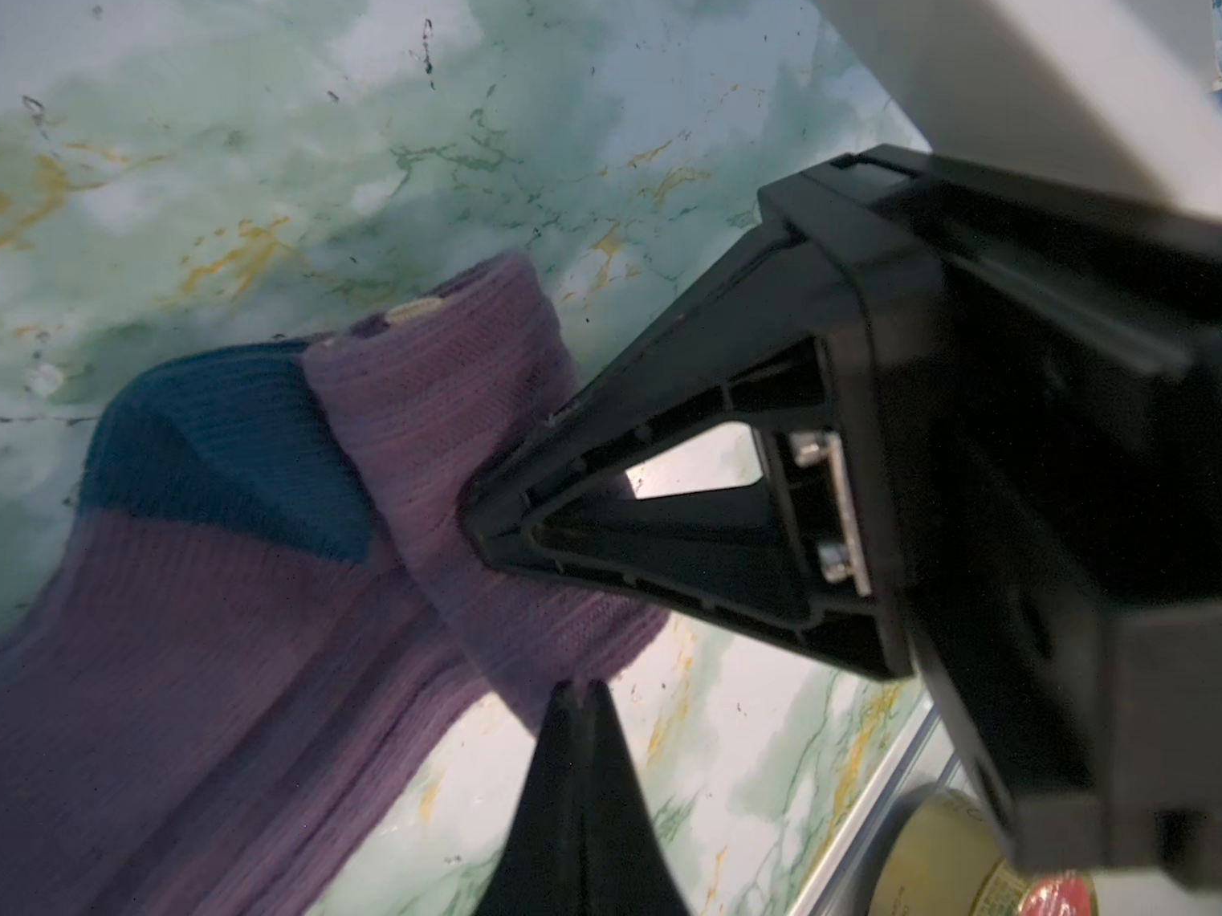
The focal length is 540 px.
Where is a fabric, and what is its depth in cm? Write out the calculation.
Pixel: (165, 753)
Opposite edges: (80, 496), (352, 852)
Size in the image = √((352 - 80)² + (852 - 496)²) = 448 px
Physical size ≈ 8.5 cm
Distance = focal length · physical size / size in the image = 540 · 8.5 / 448 = 10.2 cm
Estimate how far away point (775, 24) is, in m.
0.186
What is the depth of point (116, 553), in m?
0.091
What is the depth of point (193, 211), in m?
0.106
